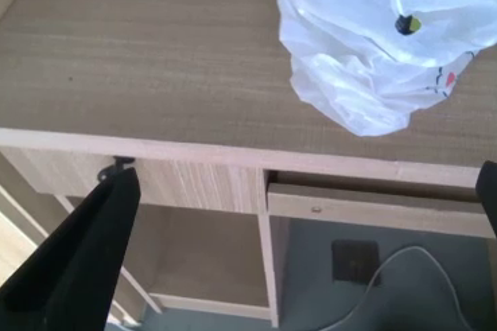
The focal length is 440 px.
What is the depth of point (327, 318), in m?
0.971
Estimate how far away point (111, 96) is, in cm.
41.3
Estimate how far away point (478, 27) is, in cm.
31.6
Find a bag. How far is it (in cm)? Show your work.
Position in the image: (387, 30)
Endpoints: (283, 43), (494, 43)
Span in pixels = 494 - 283 = 211 px
Actual span ≈ 16.6 cm
Distance = focal length · actual span / span in pixels = 440 · 16.6 / 211 = 34.6 cm
